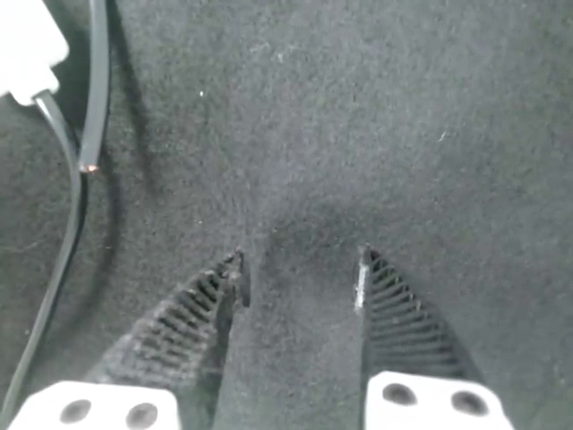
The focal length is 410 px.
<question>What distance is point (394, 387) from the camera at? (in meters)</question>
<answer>Roughly 0.077 meters.</answer>
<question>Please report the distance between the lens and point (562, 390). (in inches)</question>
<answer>Roughly 5.5 inches.</answer>
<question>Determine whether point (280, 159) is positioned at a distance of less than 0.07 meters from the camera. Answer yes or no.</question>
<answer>No.</answer>
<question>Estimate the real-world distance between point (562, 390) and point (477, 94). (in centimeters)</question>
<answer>Roughly 10.7 centimeters.</answer>
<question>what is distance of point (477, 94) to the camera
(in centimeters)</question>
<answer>Roughly 12.3 centimeters.</answer>
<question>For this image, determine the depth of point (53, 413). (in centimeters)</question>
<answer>Roughly 6.9 centimeters.</answer>
